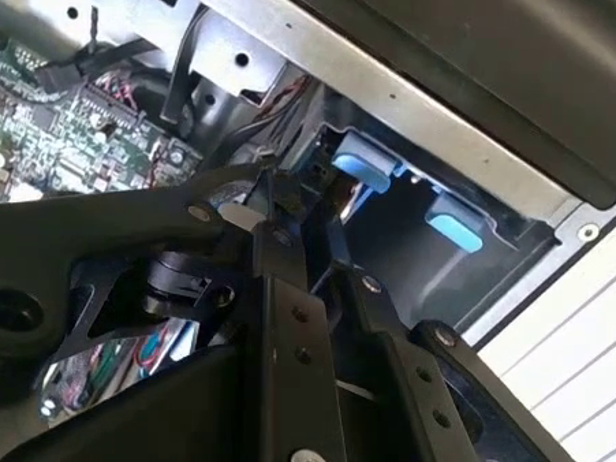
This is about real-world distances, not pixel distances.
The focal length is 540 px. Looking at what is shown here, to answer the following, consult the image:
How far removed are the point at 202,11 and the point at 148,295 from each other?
112 mm

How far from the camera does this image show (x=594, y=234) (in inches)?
5.43

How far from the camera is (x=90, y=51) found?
9.86 inches

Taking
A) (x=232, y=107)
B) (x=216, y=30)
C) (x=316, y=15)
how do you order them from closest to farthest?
(x=316, y=15), (x=216, y=30), (x=232, y=107)

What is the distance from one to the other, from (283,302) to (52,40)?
0.25 meters

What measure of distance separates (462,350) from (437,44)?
0.213 ft

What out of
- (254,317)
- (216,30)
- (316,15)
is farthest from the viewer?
(216,30)

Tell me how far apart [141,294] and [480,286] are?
10.8 centimetres

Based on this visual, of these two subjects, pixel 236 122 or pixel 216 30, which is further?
pixel 236 122

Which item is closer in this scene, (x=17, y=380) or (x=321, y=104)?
(x=17, y=380)

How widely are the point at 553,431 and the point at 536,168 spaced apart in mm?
342

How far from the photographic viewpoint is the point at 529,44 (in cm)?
11.8

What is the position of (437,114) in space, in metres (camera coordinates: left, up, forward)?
(-0.029, 0.027, 0.125)

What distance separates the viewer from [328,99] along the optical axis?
0.15 m

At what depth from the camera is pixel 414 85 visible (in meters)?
0.12

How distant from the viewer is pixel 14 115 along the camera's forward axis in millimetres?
284

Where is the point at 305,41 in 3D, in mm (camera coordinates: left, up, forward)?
(1, 42, 119)

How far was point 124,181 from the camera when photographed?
11.78 inches

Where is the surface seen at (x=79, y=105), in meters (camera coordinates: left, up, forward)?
(0.121, 0.066, 0.279)

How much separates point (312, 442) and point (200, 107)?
247 mm

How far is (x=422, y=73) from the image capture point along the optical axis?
12.1 centimetres

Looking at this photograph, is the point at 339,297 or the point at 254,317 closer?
the point at 254,317

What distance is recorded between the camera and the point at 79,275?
0.08 metres
